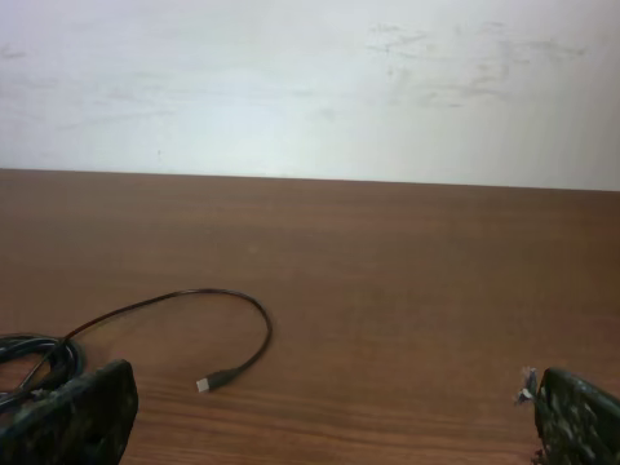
camera-to-point 31,308 distance - 39.9 centimetres.
sensor-to-point 532,351 distance - 31.8 centimetres.
point 315,182 or point 423,264 in front - Point 423,264.
point 423,264 to point 213,101 straight line - 37.5 centimetres.
estimated depth of point 213,101 - 60.1 centimetres.
point 417,306 depth (from camera) - 37.2 centimetres.
